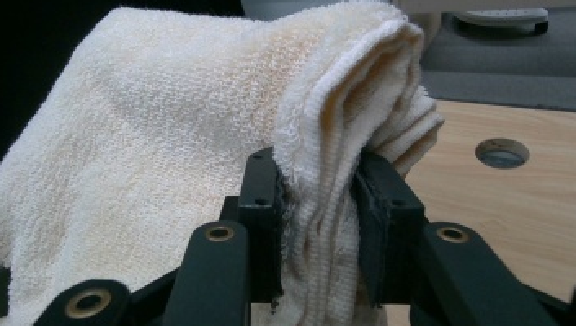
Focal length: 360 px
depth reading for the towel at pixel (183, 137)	4.5 inches
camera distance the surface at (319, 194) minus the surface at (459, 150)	-12.1 inches
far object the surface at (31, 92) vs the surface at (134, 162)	the surface at (31, 92)
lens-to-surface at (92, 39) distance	5.8 inches
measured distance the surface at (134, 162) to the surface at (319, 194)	2.9 inches
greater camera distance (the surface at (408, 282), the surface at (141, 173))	the surface at (141, 173)
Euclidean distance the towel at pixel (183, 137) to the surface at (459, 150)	14.1 inches
